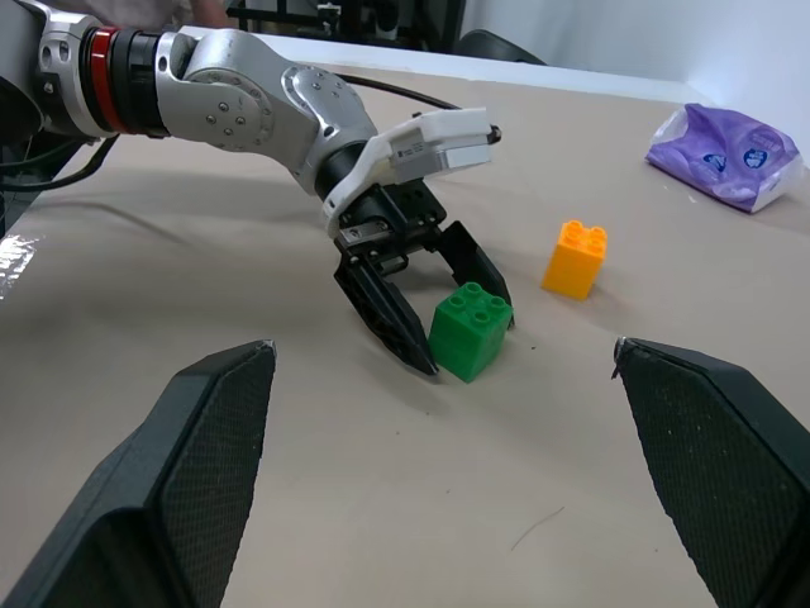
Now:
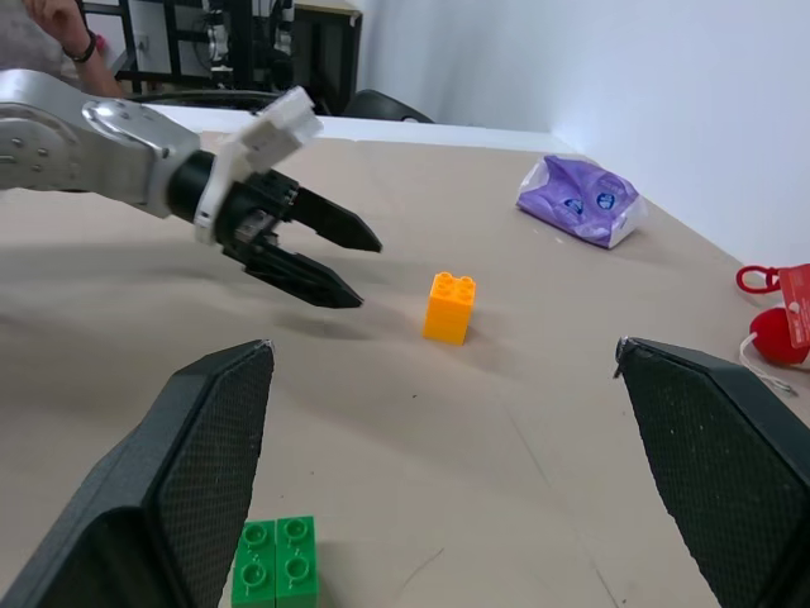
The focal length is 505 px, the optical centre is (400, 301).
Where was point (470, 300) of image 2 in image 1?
[600, 253]
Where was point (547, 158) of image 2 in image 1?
[688, 107]
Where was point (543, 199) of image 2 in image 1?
[678, 153]
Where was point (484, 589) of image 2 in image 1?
[606, 554]
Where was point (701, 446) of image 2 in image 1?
on the gripper
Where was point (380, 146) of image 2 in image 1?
[496, 87]
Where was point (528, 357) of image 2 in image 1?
[656, 321]
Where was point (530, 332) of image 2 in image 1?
[659, 294]
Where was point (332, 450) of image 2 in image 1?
[448, 391]
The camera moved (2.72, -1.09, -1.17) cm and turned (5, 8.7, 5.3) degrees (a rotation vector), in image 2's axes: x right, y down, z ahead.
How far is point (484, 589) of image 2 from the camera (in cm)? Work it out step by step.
In image 1: (606, 554)
Lens distortion: small
With the camera's turn undone = (606, 554) rotated by (-5, -8.7, -5.3) degrees = (552, 579)
Shift in x = 552 - 484 = 68 px
Pixels from centre = 552 - 400 = 152 px
Depth = (focal length · move right - pixels from centre · move ahead) / shift = (505 · 2.72 - 152 · (-1.17)) / 68 = (1373.6 - (-177.84)) / 68 = 1551.44 / 68 = 22.8 cm
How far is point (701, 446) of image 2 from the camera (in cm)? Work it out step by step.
In image 1: it moves with the camera, so can't triangulate
Estimated depth ≈ 7.5 cm
